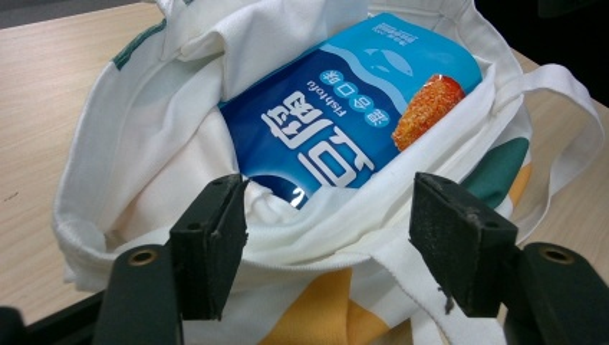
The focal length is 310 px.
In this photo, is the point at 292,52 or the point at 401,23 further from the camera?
the point at 401,23

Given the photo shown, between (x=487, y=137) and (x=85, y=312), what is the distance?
0.223m

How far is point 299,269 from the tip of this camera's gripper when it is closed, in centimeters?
4.0

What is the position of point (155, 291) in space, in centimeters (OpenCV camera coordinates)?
(-2.7, 2.2, 5.7)

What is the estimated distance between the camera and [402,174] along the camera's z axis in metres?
0.165

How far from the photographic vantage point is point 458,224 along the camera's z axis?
0.076 meters

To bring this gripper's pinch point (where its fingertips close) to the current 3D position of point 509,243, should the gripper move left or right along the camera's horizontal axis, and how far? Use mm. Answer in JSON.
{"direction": "right", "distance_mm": 35}

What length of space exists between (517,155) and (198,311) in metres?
0.224

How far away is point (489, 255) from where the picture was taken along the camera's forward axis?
6.9cm

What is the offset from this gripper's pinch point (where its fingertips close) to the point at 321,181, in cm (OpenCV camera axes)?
(0.0, -0.2, 7.7)

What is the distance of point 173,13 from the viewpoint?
166 mm

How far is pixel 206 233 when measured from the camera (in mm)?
68

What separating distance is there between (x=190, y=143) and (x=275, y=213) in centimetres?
6.8

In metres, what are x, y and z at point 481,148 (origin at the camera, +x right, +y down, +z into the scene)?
(0.113, -0.015, 0.197)

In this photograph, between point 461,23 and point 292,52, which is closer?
point 292,52

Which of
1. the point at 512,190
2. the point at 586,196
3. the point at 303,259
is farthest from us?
the point at 586,196

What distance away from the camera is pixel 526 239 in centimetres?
27.4

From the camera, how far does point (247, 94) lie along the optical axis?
0.222 metres

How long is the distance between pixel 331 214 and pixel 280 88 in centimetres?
11.1

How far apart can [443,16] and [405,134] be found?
158 mm

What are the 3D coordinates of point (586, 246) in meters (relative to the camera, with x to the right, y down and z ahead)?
(0.257, 0.067, 0.282)

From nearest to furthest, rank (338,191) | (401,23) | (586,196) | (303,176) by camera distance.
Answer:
(338,191), (303,176), (401,23), (586,196)

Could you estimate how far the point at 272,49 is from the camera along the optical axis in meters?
0.211

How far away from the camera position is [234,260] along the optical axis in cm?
8.6

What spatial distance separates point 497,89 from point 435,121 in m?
0.065

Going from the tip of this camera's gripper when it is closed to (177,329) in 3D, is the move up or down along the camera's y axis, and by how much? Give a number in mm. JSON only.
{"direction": "down", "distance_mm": 18}

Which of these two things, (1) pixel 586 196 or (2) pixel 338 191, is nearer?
(2) pixel 338 191
